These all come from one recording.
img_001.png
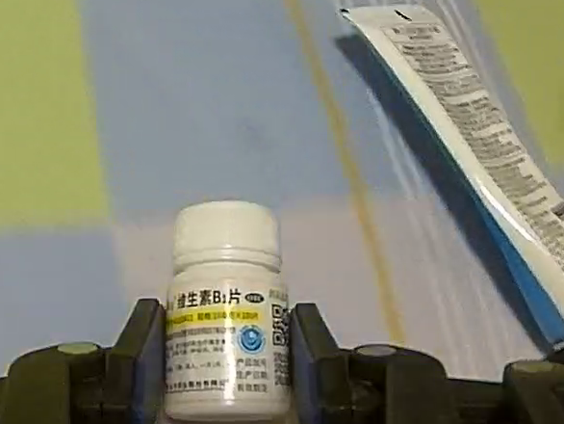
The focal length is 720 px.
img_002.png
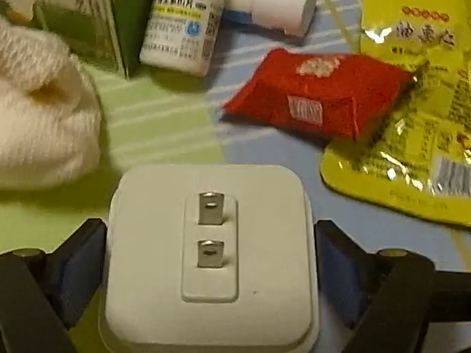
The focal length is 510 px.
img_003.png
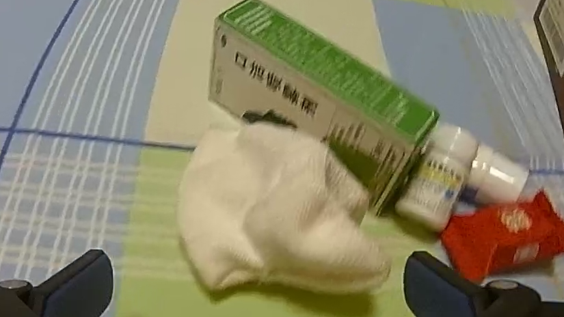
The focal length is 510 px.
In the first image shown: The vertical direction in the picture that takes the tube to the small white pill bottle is down.
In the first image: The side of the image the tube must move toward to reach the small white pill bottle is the left.
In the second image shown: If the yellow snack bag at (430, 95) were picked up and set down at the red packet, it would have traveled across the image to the left.
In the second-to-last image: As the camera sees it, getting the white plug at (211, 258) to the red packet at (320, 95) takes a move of 3.7 cm right, 4.3 cm up and 4.1 cm forward.
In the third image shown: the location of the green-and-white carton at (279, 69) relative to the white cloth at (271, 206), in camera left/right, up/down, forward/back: 0.5 cm right, 5.5 cm up and 5.7 cm forward
